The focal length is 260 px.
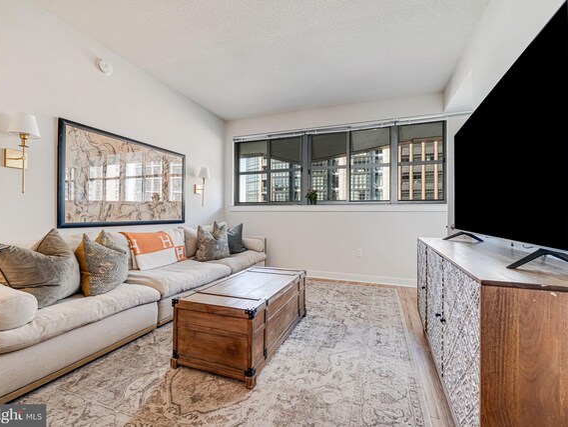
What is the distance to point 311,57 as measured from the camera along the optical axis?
284 cm

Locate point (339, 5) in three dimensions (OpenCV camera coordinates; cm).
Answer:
(47, -174, 212)

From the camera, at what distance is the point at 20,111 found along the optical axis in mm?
2182

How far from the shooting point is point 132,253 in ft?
9.07

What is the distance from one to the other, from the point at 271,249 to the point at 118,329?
8.86 feet

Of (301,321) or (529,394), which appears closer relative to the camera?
(529,394)

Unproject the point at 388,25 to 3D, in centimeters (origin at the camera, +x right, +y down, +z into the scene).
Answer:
(98, -174, 232)

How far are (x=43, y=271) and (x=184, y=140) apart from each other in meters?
2.60

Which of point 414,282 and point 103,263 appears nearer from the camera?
point 103,263

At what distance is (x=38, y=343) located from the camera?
1.54 meters

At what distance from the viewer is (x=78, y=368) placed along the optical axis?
1755mm

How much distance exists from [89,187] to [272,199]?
263 centimetres

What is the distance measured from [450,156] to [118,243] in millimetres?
3804

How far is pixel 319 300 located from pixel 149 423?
2056mm

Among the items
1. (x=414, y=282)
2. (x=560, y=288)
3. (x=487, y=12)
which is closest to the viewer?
(x=560, y=288)

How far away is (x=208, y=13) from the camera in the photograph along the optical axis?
2271 millimetres

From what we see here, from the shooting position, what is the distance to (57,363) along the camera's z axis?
162 cm

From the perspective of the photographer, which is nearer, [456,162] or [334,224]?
[456,162]

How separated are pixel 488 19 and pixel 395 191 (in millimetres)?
2188

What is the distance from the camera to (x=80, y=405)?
143 centimetres

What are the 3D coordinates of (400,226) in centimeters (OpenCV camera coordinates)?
(171, 19, 364)

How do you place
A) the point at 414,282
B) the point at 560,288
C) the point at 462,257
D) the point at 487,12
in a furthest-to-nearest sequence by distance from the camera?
the point at 414,282 → the point at 487,12 → the point at 462,257 → the point at 560,288

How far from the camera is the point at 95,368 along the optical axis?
1.76 meters
